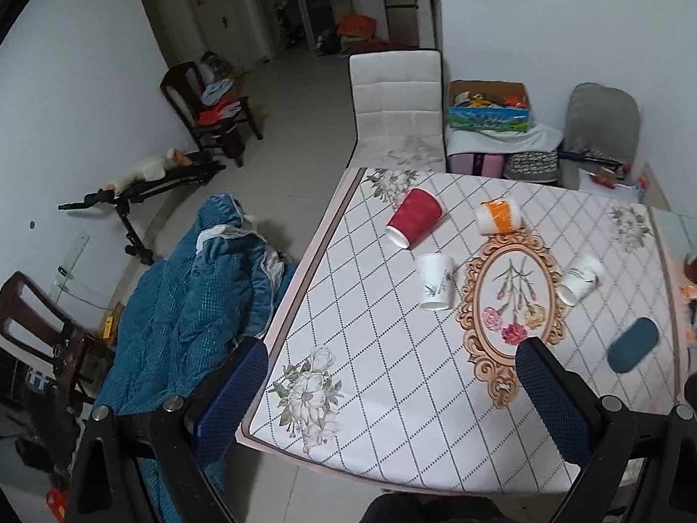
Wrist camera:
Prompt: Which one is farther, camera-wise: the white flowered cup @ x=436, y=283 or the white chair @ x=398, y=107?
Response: white chair

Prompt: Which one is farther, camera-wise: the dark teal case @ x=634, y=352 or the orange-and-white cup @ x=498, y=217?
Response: orange-and-white cup

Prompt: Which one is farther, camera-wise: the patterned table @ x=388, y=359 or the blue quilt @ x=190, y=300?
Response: blue quilt

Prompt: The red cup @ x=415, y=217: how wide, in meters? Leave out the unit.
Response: 0.086

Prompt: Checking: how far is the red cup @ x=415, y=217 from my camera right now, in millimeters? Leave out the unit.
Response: 604

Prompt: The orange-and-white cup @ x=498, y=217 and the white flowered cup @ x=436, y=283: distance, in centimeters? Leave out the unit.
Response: 19.4

